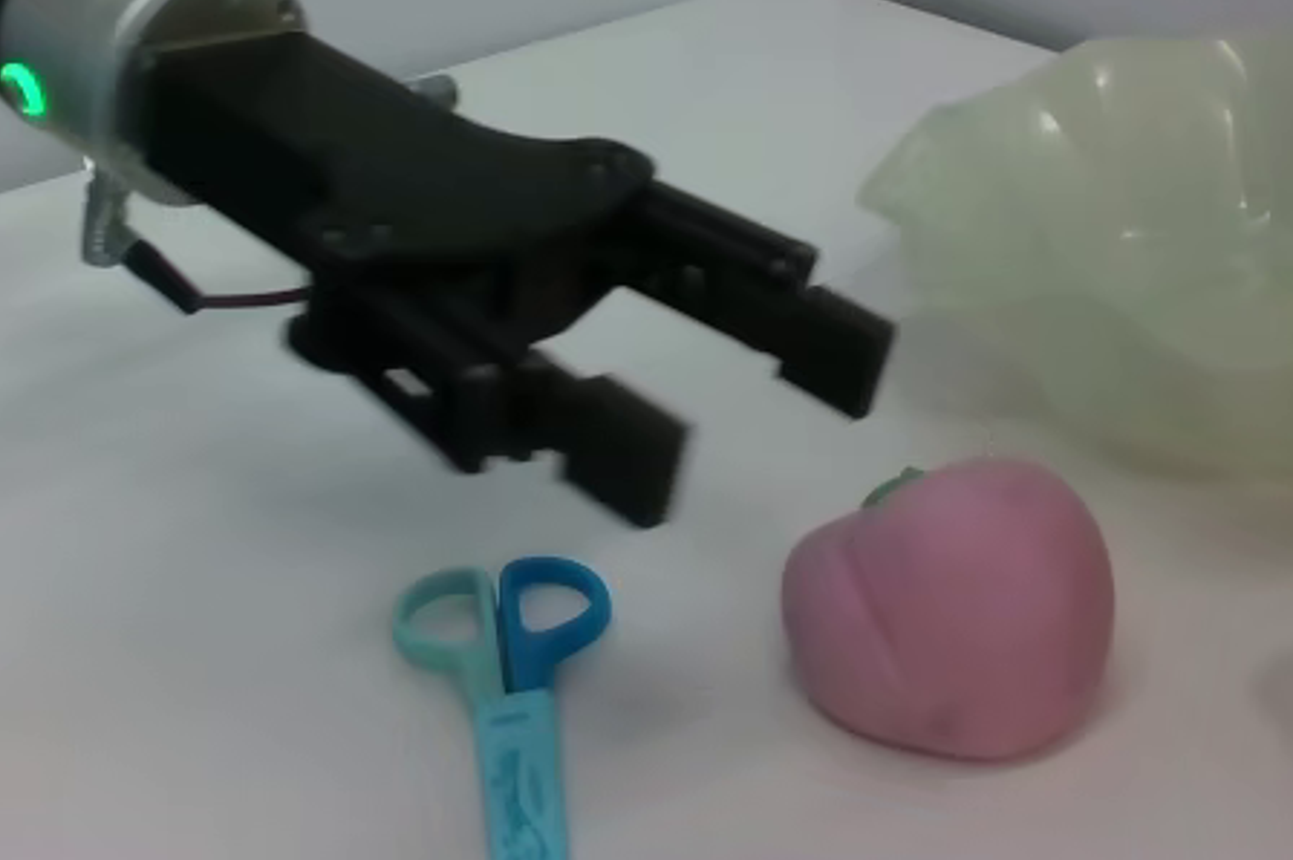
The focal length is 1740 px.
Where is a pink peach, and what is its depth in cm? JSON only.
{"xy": [948, 607], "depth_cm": 34.2}
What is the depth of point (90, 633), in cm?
45.9
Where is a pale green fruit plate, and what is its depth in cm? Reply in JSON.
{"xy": [1115, 212], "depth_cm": 53.2}
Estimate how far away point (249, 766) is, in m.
0.395
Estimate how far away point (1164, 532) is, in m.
0.414
